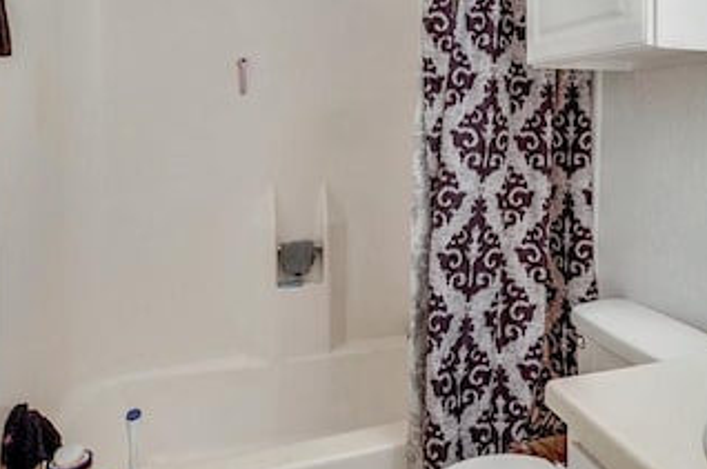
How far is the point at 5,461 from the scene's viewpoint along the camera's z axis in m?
1.59

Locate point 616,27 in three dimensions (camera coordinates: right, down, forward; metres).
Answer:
(0.50, -0.39, 1.00)

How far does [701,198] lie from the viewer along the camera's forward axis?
1207 millimetres

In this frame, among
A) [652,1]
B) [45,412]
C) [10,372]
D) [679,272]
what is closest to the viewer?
[652,1]

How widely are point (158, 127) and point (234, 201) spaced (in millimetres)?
363

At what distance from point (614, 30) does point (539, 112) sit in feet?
1.80

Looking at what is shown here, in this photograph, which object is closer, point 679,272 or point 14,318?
point 679,272

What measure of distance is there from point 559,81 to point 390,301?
4.07ft

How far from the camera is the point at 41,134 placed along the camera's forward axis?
1.92 metres

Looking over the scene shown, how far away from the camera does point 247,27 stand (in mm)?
2213

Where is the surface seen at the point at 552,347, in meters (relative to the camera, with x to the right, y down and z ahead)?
(0.61, 0.34, 1.75)

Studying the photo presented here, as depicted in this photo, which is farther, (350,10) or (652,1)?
(350,10)

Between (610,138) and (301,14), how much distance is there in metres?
1.29

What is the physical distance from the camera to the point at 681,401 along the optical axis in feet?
2.64

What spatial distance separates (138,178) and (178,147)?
0.17m

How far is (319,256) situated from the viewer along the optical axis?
2.36 meters

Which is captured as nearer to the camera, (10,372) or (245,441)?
(10,372)

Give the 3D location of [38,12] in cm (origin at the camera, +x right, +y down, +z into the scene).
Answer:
(-88, -65, 184)

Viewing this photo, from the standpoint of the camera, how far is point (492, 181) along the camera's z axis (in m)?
1.56

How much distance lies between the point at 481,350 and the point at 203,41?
1468mm

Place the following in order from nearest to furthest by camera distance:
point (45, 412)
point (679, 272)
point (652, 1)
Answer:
point (652, 1) → point (679, 272) → point (45, 412)

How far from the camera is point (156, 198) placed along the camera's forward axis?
2259mm

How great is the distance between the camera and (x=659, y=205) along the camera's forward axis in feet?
4.44
